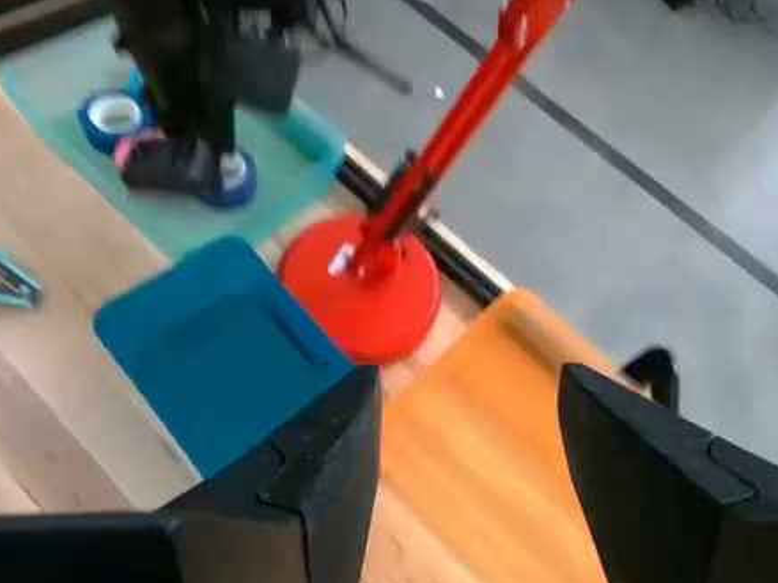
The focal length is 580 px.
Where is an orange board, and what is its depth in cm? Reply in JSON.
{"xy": [474, 463], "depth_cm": 47.2}
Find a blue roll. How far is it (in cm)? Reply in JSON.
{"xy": [116, 117], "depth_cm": 54.1}
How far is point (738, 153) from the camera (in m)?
2.023
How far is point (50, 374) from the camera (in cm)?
44.0
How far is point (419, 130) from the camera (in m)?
1.820
